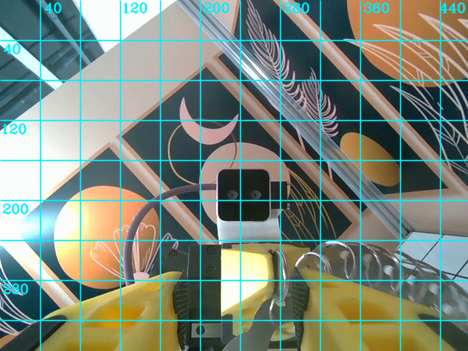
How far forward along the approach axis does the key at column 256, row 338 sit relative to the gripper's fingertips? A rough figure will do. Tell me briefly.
About 33 mm.
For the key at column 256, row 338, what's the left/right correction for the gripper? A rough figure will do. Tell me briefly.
It comes to 10 mm right.
